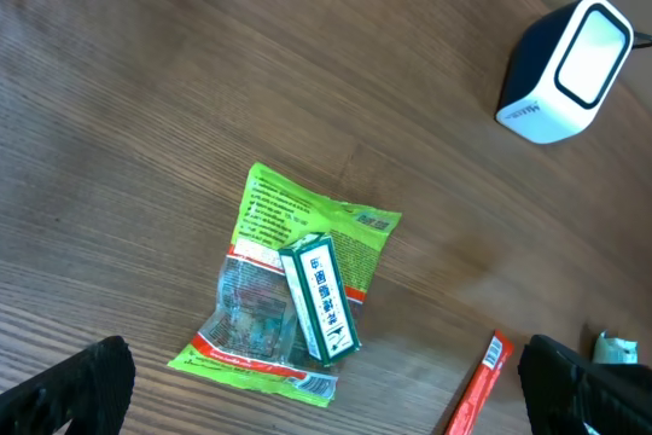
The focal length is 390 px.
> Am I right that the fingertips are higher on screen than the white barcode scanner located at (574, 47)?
no
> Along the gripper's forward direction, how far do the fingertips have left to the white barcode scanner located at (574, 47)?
33.3 cm
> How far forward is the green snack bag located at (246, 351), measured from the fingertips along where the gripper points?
13.9 cm
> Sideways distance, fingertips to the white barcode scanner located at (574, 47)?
right by 23.3 cm
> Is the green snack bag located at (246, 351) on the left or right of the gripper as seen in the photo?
left
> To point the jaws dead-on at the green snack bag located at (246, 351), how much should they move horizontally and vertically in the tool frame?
left by 5.8 cm / down by 13.7 cm
